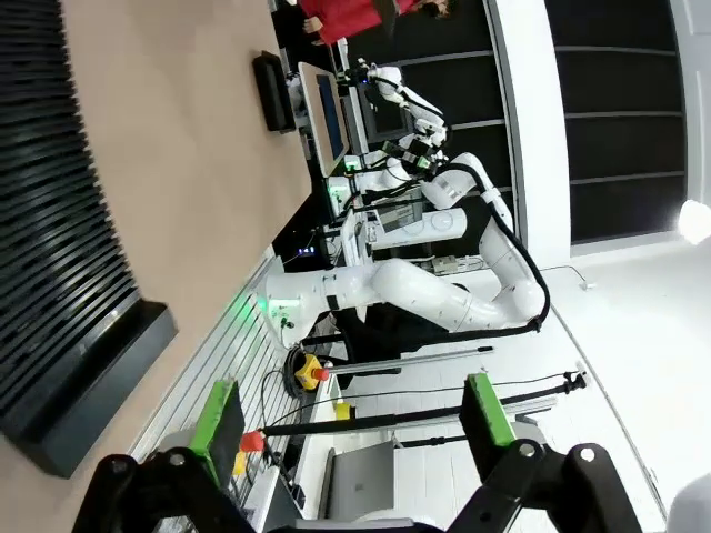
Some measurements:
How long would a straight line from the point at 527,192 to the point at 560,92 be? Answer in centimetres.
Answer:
Roughly 129.5 centimetres.
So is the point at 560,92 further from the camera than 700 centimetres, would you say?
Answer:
No.
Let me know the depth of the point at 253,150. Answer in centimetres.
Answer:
Roughly 70.6 centimetres.
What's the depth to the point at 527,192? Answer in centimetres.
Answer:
Roughly 451.5 centimetres.
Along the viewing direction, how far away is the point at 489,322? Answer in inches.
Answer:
Roughly 37.1 inches.
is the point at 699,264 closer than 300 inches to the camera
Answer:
Yes.
